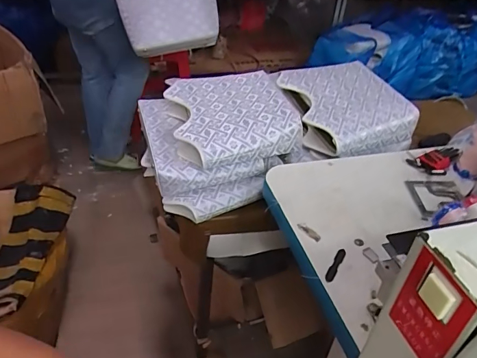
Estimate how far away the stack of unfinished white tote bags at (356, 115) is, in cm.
101.9
